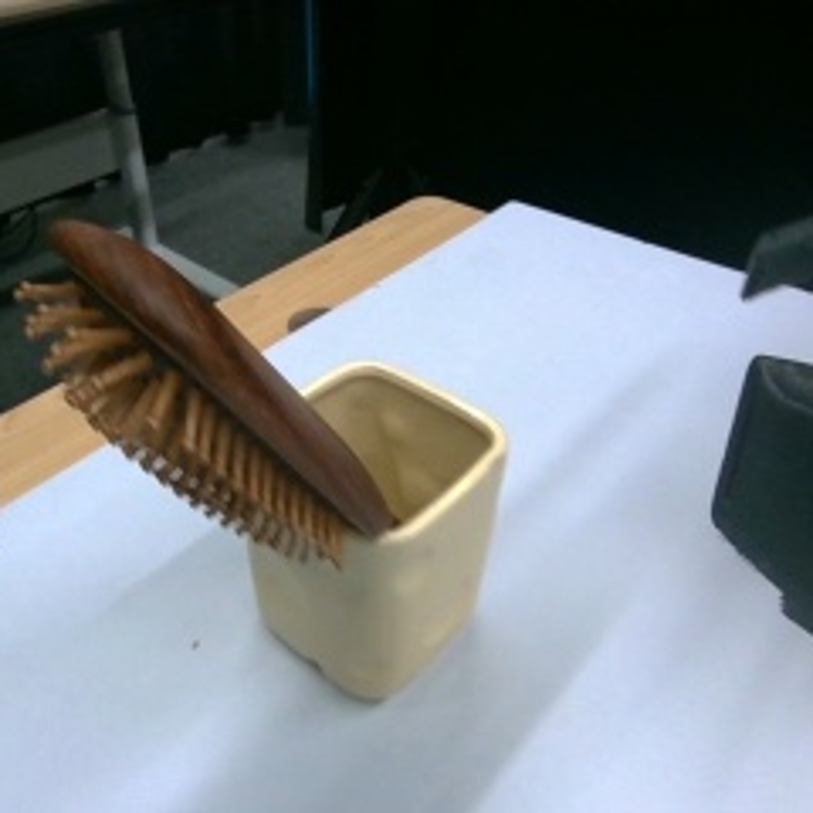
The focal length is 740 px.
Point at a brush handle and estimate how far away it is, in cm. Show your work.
Pixel: (123, 272)
Opposite edges: (208, 392), (249, 346)
Size in the image = √((249 − 208)² + (392 − 346)²) = 62 px
Actual size ≈ 1.4 cm
Distance from the camera = focal length × actual size / size in the image = 740 × 1.4 / 62 = 16.7 cm
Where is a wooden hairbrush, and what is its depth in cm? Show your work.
Pixel: (174, 387)
Opposite edges: (136, 463), (253, 346)
Size in the image = √((253 − 136)² + (463 − 346)²) = 165 px
Actual size ≈ 3.8 cm
Distance from the camera = focal length × actual size / size in the image = 740 × 3.8 / 165 = 17.0 cm
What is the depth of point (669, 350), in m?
0.500
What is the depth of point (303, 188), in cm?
224.7
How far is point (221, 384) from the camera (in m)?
0.164
